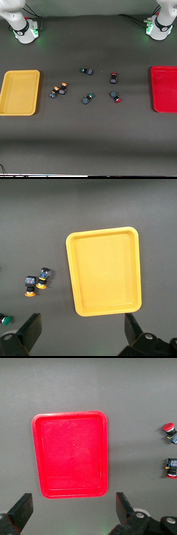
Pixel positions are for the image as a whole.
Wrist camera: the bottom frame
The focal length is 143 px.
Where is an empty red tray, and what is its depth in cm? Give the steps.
Pixel: (71, 454)
Edge pixels: (69, 412), (73, 498)
Size in pixels = sqrt((73 - 69)^2 + (498 - 412)^2) = 86 px
Actual size ≈ 33.1 cm
Distance = focal length * actual size / size in pixels = 143 * 33.1 / 86 = 55.0 cm
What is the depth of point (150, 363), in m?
0.480
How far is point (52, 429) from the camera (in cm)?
52.9
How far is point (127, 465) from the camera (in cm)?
56.9
